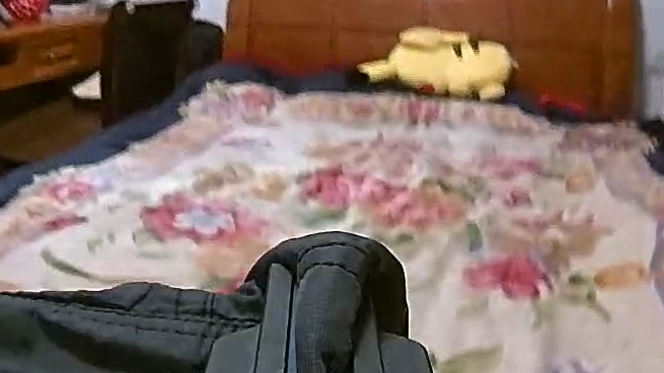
<question>Look at the wooden headboard near (306, 3): is the yellow plush toy to its left or its right in the photo?</question>
<answer>right</answer>
<question>From what you can see on screen, is the yellow plush toy up or down from the wooden headboard near (306, 3)?</question>
<answer>down</answer>
